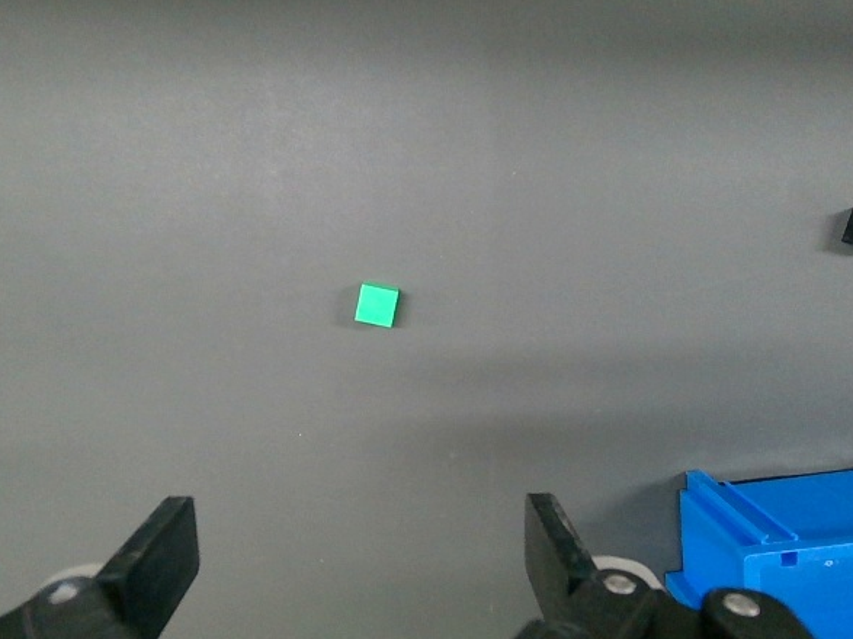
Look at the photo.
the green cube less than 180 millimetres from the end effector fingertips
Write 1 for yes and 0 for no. 0
